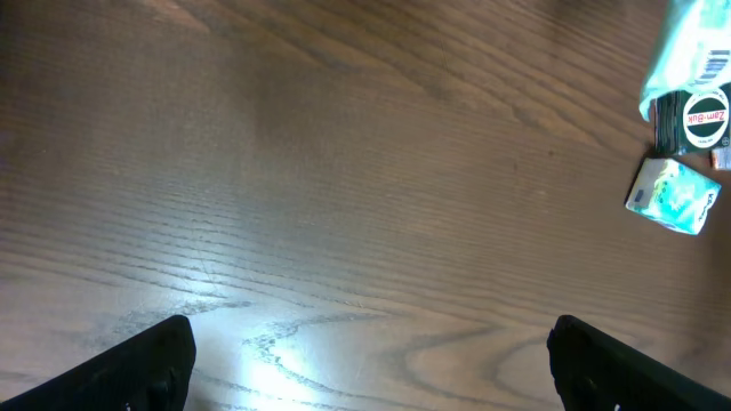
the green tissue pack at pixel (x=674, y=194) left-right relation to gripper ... Right
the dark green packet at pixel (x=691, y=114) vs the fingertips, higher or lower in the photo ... Higher
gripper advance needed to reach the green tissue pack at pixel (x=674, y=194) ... 248mm
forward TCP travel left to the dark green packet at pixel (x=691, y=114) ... 274mm
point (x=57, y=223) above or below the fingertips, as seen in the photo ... Above
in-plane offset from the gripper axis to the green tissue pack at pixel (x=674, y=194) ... Right 291mm, down 71mm
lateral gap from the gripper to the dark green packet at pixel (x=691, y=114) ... Right 301mm
